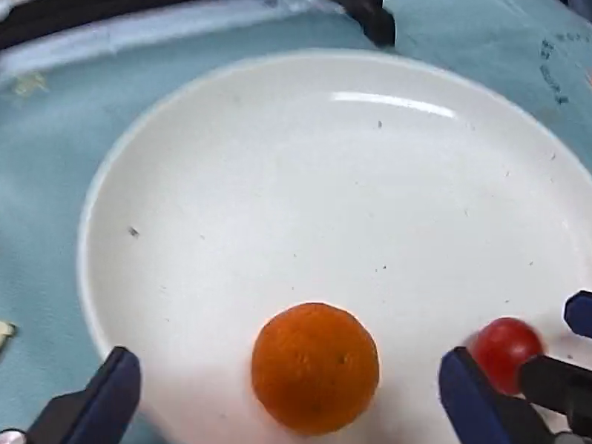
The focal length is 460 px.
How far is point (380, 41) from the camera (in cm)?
34.8
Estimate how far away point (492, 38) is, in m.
0.353
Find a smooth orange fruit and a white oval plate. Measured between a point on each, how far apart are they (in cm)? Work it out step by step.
Smooth orange fruit: at (314, 362), depth ≈ 13.7 cm
White oval plate: at (384, 189), depth ≈ 23.7 cm
Gap in the image plane ≈ 7.6 cm
Depth gap = 23.7 − 13.7 = 10.0 cm
Straight-line distance = √(gap in the image plane² + depth gap²) = √(7.6² + 10.0²) = 12.6 cm
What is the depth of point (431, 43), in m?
0.346
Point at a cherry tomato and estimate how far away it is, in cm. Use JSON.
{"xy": [508, 342], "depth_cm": 14.9}
